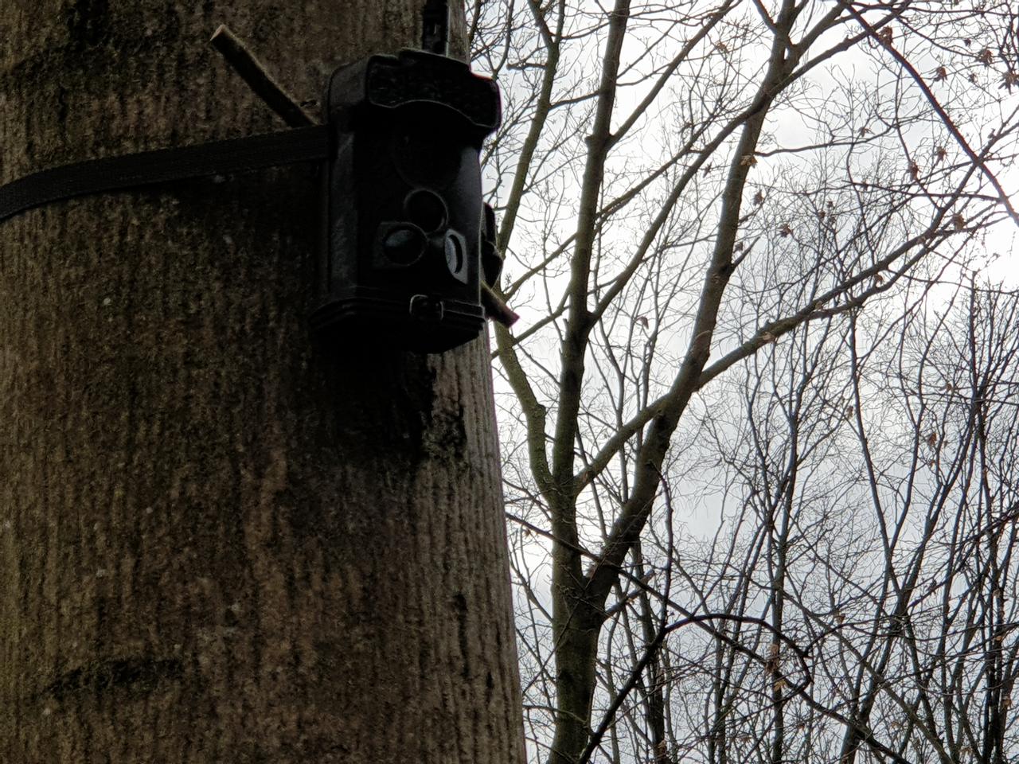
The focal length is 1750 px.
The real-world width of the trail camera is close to 76 mm.
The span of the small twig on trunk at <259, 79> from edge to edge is 10 mm.
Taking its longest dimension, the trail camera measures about 136 mm.
